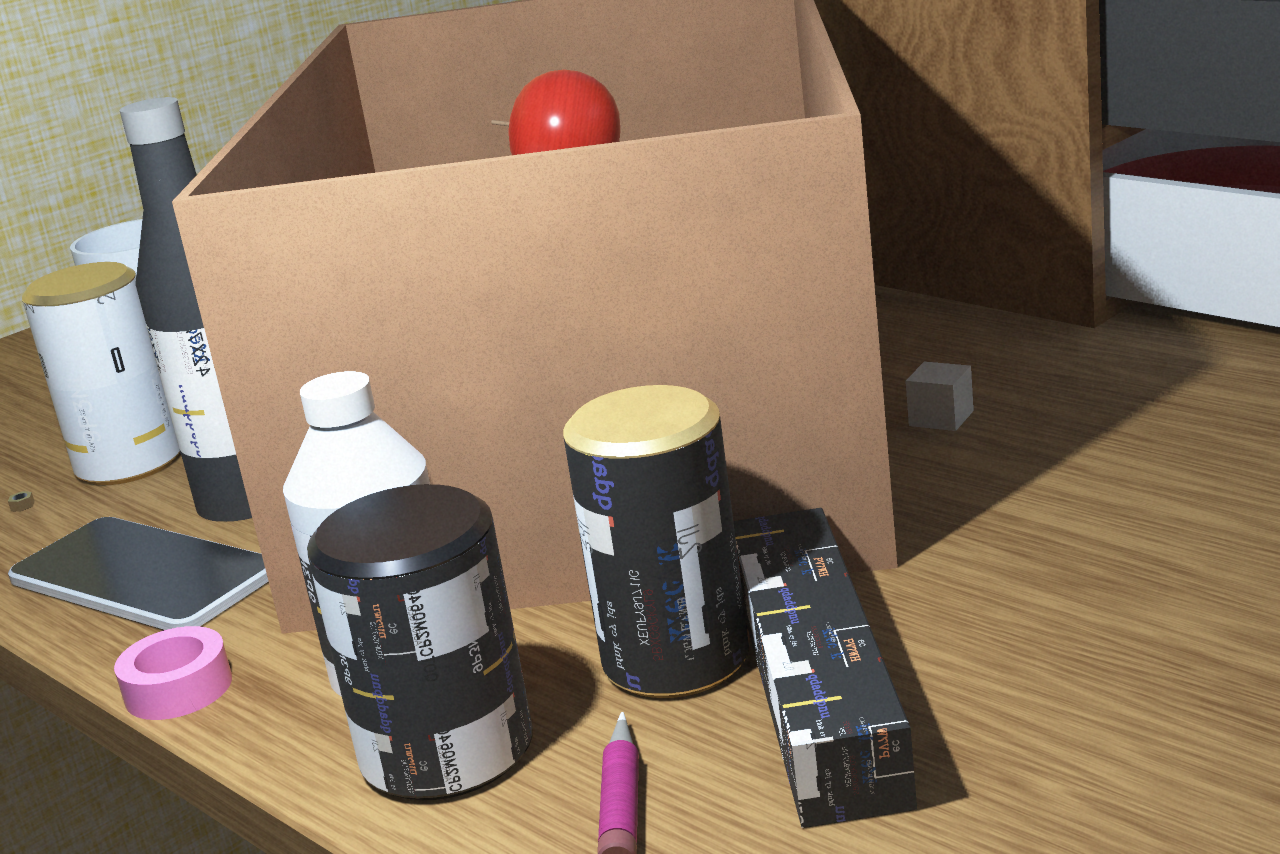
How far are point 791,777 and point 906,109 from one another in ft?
1.849

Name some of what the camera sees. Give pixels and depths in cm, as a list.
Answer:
- nut (21, 501): 100.3 cm
- phone (143, 573): 89.0 cm

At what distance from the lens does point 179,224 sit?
2.440ft

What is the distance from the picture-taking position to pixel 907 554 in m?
0.817

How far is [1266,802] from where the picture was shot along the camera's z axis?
61.6cm

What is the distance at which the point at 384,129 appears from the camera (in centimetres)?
112.7

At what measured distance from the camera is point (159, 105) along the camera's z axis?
882mm

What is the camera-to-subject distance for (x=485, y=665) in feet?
2.198

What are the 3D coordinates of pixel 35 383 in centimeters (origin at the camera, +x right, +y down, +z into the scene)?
(-43.1, -3.1, 120.8)

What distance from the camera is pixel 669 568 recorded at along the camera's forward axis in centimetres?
70.1

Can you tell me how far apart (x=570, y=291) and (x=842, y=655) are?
0.204 meters

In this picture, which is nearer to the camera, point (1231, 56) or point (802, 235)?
point (802, 235)

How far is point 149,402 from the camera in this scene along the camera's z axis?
101.5cm

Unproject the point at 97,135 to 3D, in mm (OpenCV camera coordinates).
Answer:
(-428, -230, 1338)

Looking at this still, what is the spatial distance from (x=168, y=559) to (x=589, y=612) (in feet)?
0.807

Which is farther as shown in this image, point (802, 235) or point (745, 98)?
point (745, 98)

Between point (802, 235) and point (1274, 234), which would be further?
point (1274, 234)

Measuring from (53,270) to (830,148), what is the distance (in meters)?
0.816
